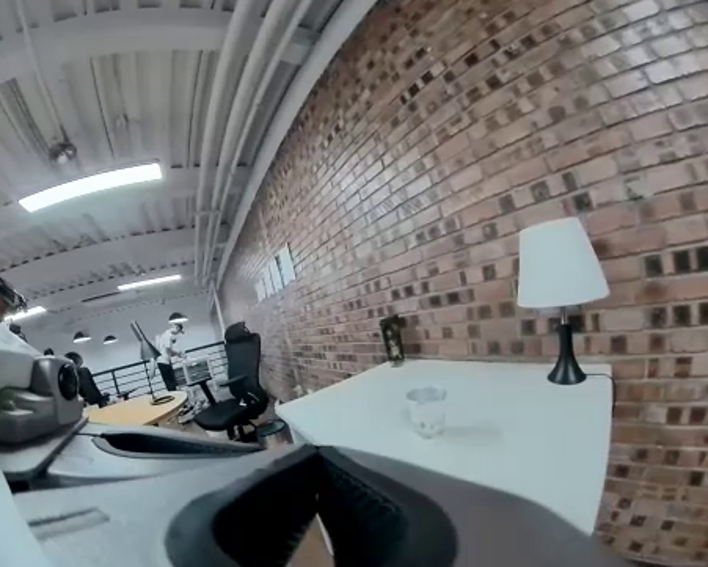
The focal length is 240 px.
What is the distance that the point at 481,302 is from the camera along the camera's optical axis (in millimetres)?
757

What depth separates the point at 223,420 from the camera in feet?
4.558

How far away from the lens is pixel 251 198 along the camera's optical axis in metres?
2.417

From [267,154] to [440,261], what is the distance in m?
1.857

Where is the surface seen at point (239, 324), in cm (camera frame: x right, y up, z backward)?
(-99.2, -33.5, -187.3)

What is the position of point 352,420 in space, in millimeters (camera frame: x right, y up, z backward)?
(3, -345, -538)

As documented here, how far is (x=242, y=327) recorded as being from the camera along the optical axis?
6.070 feet

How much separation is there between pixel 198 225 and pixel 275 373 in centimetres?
224.4

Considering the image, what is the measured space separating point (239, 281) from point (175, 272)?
200.8 centimetres

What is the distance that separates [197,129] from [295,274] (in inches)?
68.66

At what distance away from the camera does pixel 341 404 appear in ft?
2.133

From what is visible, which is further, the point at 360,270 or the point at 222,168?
the point at 222,168

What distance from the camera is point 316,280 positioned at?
5.184ft

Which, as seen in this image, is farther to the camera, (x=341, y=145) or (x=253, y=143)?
(x=253, y=143)

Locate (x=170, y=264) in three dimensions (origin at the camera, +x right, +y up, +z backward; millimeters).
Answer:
(-3659, 521, -3972)

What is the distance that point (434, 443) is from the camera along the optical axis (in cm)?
37.4

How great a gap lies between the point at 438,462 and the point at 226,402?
2028mm

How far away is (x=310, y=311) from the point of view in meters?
1.699

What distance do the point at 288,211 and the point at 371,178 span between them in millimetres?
913

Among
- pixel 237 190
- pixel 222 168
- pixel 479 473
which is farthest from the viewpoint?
pixel 237 190

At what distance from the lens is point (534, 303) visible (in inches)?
18.18

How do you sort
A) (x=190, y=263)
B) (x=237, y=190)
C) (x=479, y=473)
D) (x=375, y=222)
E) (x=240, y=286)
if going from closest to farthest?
(x=479, y=473) < (x=375, y=222) < (x=237, y=190) < (x=240, y=286) < (x=190, y=263)

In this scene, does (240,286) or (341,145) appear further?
(240,286)
